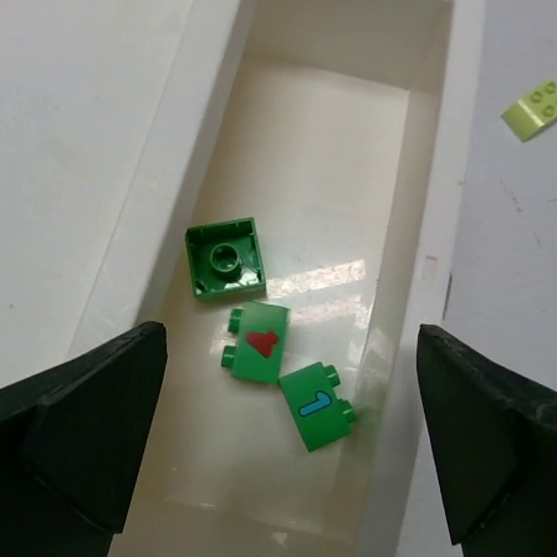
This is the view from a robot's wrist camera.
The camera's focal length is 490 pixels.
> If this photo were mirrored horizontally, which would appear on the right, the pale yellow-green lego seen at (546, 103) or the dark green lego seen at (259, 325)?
The dark green lego.
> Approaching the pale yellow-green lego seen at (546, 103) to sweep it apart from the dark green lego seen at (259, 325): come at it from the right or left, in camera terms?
Left.
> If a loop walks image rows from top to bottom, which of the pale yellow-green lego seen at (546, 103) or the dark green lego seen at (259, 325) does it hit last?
The dark green lego.
